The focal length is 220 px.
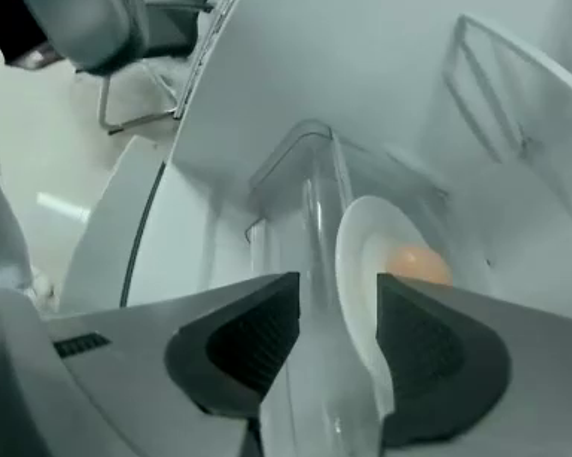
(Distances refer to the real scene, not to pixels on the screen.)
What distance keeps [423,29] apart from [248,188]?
0.849 ft

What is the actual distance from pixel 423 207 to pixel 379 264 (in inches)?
8.71

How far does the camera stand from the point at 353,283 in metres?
0.14

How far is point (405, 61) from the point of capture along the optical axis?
0.14 meters

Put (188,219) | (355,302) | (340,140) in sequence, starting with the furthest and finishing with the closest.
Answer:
(188,219) → (340,140) → (355,302)

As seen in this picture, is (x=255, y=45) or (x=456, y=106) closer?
(x=255, y=45)

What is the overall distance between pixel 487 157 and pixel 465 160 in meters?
0.04

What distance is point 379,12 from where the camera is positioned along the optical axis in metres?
0.10

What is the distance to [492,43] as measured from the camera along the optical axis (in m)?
0.10

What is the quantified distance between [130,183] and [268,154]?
0.18m

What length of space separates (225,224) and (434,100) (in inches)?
10.69

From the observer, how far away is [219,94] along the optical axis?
0.590 feet

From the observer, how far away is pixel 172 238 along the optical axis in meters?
0.24

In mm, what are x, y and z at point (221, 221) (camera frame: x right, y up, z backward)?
(-76, 7, -271)

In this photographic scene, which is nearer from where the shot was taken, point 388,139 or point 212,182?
point 388,139

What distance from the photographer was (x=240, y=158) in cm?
25.3

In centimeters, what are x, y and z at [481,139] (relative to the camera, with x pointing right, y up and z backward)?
(25.7, 10.7, -21.0)

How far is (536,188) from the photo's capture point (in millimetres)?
205

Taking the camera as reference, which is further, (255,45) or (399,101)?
(399,101)

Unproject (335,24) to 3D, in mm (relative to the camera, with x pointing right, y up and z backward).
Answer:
(30, 148, -119)

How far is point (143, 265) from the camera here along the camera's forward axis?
0.706 feet

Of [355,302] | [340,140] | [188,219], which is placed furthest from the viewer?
[188,219]

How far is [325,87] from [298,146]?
0.06 metres
